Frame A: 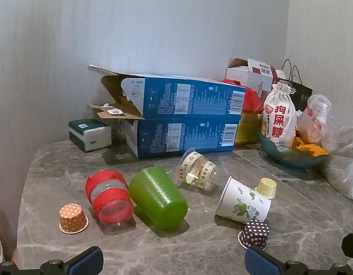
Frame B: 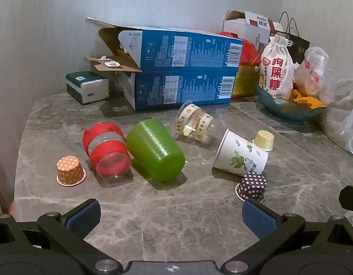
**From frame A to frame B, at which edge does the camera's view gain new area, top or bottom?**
bottom

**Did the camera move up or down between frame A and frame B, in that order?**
down

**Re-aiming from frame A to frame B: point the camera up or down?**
down

